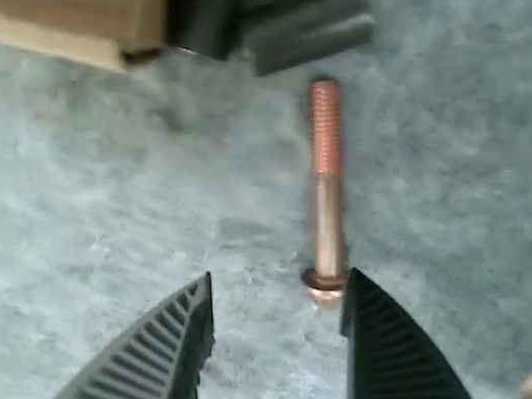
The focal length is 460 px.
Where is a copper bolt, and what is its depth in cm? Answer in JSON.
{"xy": [326, 184], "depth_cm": 17.2}
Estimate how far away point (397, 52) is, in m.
0.158
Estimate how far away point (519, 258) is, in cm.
18.6
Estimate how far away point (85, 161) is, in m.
0.180
